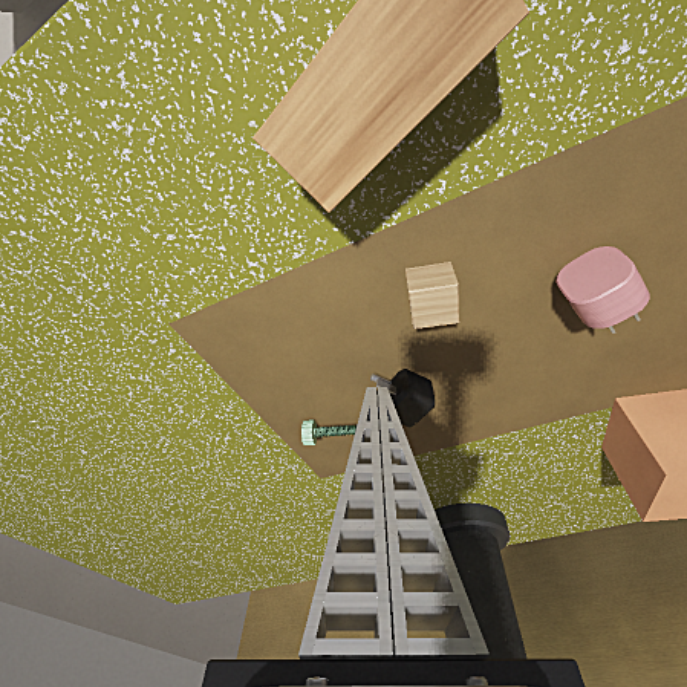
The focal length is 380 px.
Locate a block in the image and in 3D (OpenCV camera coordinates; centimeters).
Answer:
[433, 296], at (4.7, -2.4, 19.2)

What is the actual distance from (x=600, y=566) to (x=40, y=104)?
0.731m

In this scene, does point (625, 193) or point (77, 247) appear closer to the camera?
point (625, 193)

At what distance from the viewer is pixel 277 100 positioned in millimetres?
163

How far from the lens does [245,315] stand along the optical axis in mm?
239

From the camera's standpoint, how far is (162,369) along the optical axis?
10.81 inches

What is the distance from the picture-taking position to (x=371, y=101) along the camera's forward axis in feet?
0.408

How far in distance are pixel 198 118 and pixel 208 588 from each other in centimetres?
61.9

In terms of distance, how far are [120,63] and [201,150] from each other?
4.1 cm

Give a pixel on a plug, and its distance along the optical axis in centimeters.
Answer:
(409, 395), 24.1 centimeters

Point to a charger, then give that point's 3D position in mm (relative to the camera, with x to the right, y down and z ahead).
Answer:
(603, 288), at (126, -27, 176)

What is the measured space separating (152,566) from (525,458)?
49.9cm

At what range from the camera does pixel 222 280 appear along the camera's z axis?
0.224 metres

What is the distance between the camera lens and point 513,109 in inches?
6.26

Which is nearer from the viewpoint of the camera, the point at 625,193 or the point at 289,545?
the point at 625,193

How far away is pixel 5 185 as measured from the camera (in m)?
0.196

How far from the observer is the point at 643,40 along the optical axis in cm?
14.1

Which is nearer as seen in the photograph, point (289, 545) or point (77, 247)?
point (77, 247)

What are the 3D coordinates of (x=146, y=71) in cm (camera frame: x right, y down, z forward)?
(-8.2, -11.4, 16.0)

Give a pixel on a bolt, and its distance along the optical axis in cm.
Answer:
[312,432], 29.1 cm

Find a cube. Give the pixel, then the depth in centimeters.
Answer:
(686, 455), 22.6 centimeters

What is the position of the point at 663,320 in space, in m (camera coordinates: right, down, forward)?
(0.197, -0.014, 0.223)
